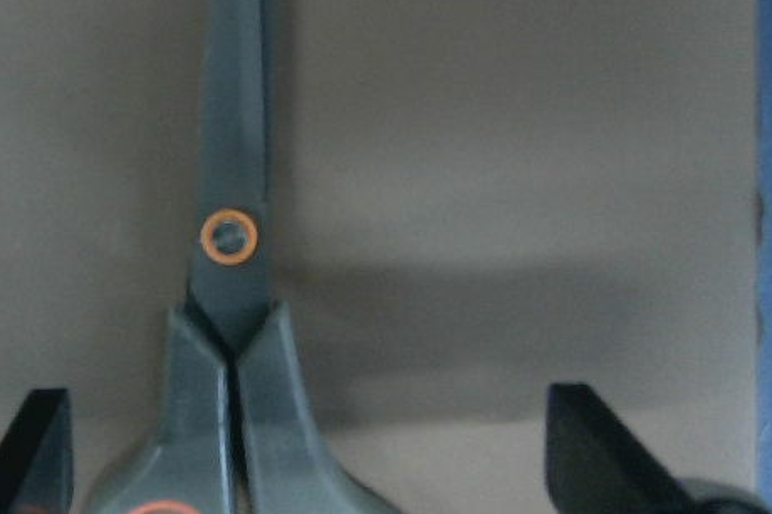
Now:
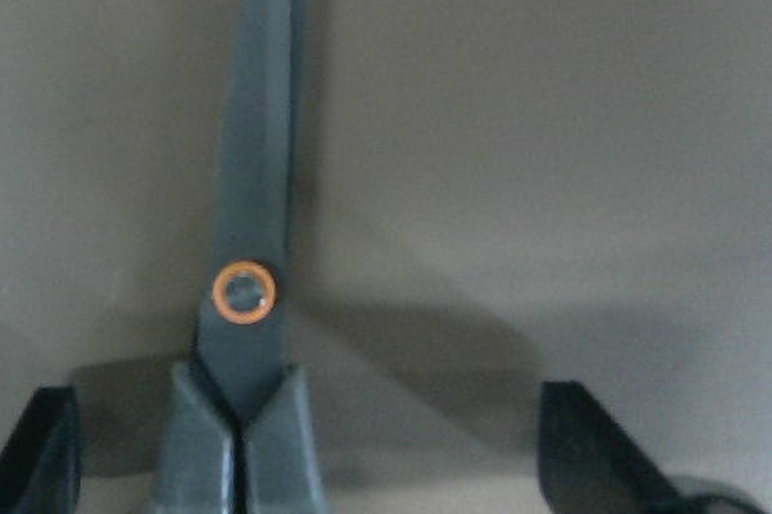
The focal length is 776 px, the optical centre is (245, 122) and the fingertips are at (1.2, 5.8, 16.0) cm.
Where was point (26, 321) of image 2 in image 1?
[35, 270]
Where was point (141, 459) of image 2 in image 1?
[142, 393]
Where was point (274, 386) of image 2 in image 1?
[261, 319]
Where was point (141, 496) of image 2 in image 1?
[143, 428]
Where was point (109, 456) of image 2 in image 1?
[112, 389]
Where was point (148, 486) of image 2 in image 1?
[149, 419]
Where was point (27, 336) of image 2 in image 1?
[37, 284]
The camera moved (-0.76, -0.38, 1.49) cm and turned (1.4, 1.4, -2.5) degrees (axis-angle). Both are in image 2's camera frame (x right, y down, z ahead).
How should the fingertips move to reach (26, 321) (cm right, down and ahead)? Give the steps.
In image 1: (35, 270)
Lens distortion: small
Without the rotation = (35, 270) rotated by (-1.4, -1.4, 2.5) degrees = (7, 281)
Shift in y = 281 - 321 = -40 px
Pixels from centre = 281 - 122 = 159 px
Depth = (focal length * move down - pixels from centre * move ahead) / shift = (776 * (-0.38) - 159 * 1.49) / (-40) = (-294.88 - 236.91) / (-40) = -531.79 / (-40) = 13.3 cm
Right of the camera = (x - centre x) * depth / focal length = (26 - 245) * 13.3 / 776 = -3.8 cm
Down from the camera = (y - centre y) * depth / focal length = (321 - 122) * 13.3 / 776 = 3.4 cm
From the fingertips = (right, down, depth) - fingertips = (-3.8, 3.4, 13.3) - (1.2, 5.8, 16.0) = (-5.0, -2.4, -2.7) cm
Between the fingers? no
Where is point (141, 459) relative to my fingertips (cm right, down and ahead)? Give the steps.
In image 1: (142, 393)
Lens distortion: small
Without the rotation = (142, 393) rotated by (-1.4, -1.4, 2.5) degrees = (109, 410)
Shift in y = 410 - 459 = -49 px
Pixels from centre = 410 - 122 = 288 px
Depth = (focal length * move down - pixels from centre * move ahead) / shift = (776 * (-0.38) - 288 * 1.49) / (-49) = (-294.88 - 429.12) / (-49) = -724 / (-49) = 14.8 cm
Right of the camera = (x - centre x) * depth / focal length = (141 - 245) * 14.8 / 776 = -2.0 cm
Down from the camera = (y - centre y) * depth / focal length = (459 - 122) * 14.8 / 776 = 6.4 cm
From the fingertips = (right, down, depth) - fingertips = (-2.0, 6.4, 14.8) - (1.2, 5.8, 16.0) = (-3.2, 0.6, -1.2) cm
Between the fingers? maybe
